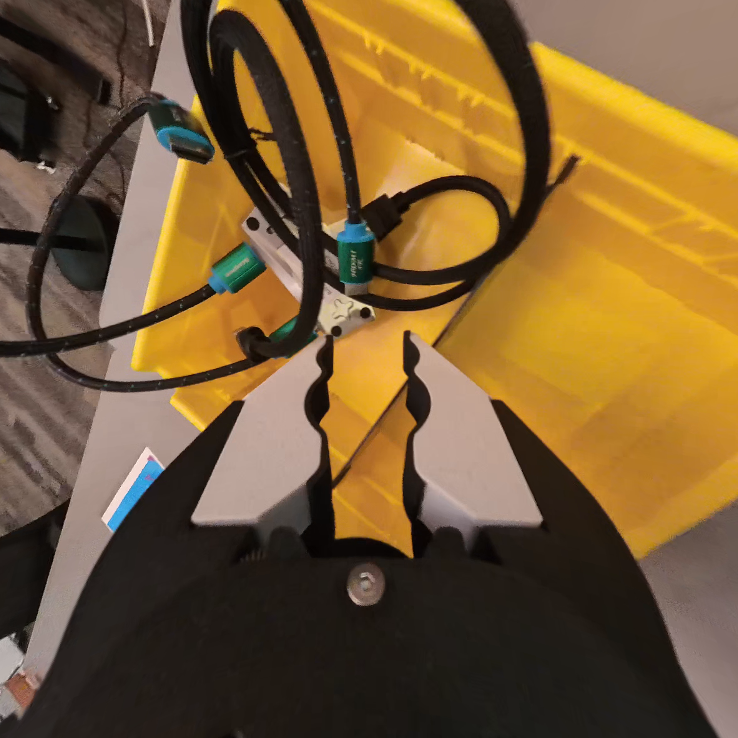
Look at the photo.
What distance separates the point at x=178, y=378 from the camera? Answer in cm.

~18.8 cm

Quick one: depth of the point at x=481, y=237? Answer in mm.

~196 mm

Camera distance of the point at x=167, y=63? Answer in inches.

~9.7 in

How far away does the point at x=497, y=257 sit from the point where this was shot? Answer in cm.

~11.9 cm

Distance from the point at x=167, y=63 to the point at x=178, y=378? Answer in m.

~0.260 m

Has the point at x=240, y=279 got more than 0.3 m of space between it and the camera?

no

